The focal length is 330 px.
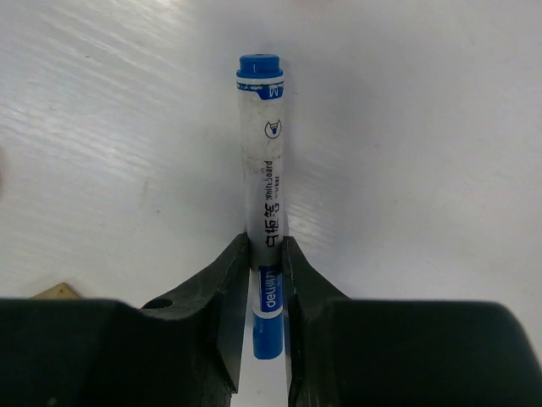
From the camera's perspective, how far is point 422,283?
0.18 metres

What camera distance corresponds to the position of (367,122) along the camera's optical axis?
0.13 meters

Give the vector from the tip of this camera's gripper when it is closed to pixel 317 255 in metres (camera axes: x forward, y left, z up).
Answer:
(0.011, -0.024, -0.007)

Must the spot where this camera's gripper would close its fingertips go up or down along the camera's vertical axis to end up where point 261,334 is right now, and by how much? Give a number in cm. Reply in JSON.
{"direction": "down", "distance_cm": 4.4}

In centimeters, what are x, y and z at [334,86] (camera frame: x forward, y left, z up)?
(12.4, -2.1, 4.2)

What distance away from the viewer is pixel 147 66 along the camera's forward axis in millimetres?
112

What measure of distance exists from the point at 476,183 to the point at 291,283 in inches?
4.38

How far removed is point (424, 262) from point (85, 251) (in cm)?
16.2

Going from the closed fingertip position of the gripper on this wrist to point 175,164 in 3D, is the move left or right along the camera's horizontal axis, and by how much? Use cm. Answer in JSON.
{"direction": "left", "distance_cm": 3.4}

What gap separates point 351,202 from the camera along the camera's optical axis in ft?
0.49

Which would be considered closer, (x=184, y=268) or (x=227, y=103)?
(x=227, y=103)

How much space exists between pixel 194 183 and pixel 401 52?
0.09 metres

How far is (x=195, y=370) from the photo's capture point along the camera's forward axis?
60mm

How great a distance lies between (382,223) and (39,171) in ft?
0.47

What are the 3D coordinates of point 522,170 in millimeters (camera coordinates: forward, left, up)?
(152, -113, 14)

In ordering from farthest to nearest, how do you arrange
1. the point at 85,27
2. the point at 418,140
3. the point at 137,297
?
the point at 137,297, the point at 418,140, the point at 85,27

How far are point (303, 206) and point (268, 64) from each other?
0.06m

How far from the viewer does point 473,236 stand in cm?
16.8

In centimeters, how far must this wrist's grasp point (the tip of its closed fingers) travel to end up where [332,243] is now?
3.3

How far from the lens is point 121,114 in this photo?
0.12 meters

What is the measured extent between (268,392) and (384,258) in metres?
0.12

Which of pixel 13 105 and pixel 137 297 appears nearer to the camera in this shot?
pixel 13 105

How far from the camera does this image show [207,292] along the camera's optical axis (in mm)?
84

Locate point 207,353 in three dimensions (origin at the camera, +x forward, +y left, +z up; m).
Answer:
(0.064, 0.014, -0.030)

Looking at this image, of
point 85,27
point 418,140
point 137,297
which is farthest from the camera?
point 137,297

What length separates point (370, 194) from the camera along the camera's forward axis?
0.15m

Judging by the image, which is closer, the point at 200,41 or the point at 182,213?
the point at 200,41
